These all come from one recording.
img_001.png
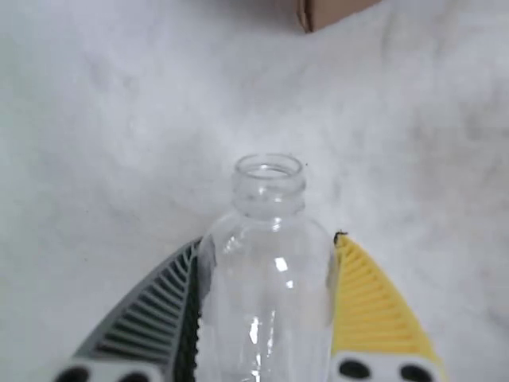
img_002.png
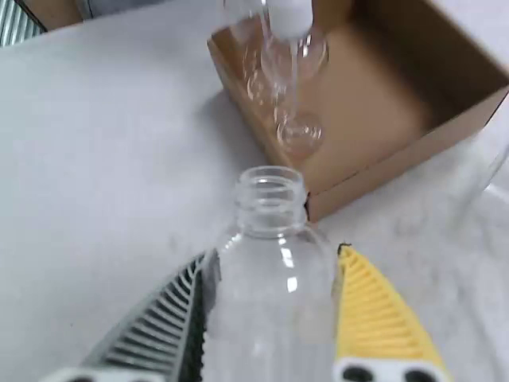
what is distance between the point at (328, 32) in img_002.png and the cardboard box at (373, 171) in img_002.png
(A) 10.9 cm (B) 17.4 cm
(B)
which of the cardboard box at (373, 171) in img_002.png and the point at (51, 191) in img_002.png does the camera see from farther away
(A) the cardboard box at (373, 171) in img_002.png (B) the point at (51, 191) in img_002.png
(B)
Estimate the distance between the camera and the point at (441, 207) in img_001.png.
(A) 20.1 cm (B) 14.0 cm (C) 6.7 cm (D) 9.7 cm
(B)
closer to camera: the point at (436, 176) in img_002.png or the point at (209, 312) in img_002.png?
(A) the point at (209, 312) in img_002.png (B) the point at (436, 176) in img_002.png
(A)
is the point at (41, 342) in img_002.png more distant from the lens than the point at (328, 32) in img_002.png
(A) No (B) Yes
(A)
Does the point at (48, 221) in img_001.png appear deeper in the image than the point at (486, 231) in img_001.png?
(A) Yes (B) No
(A)
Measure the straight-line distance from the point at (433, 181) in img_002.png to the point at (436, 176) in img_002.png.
0.6 cm
